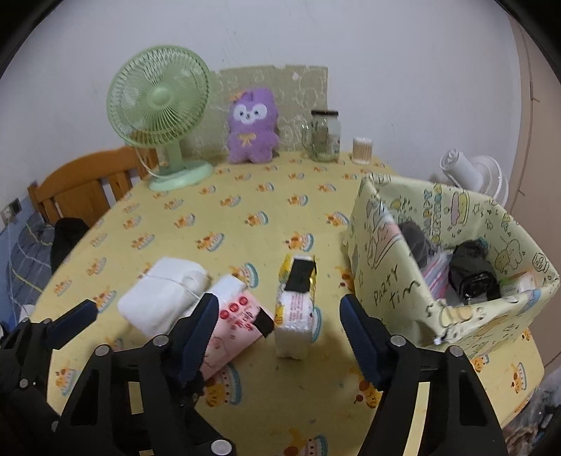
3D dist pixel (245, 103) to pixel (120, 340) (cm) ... 58.6
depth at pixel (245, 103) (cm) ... 49.5
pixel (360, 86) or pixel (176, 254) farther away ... pixel (360, 86)
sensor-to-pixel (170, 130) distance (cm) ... 35.3
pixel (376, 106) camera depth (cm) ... 53.9
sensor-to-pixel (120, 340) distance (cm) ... 15.7
